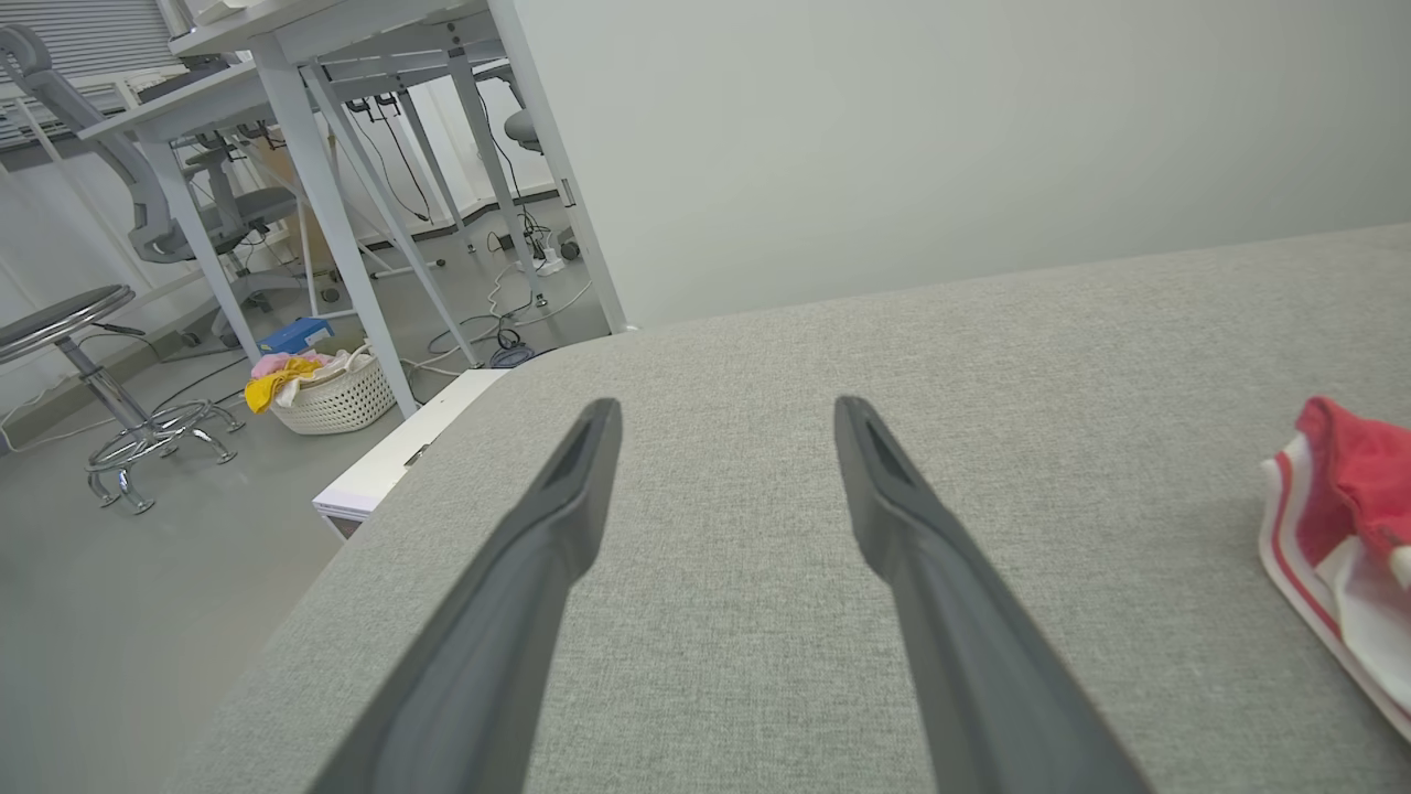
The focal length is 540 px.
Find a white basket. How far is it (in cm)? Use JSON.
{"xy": [340, 404], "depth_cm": 123.0}
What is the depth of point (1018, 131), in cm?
55.0
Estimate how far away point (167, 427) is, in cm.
138.1
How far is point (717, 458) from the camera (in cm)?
30.1
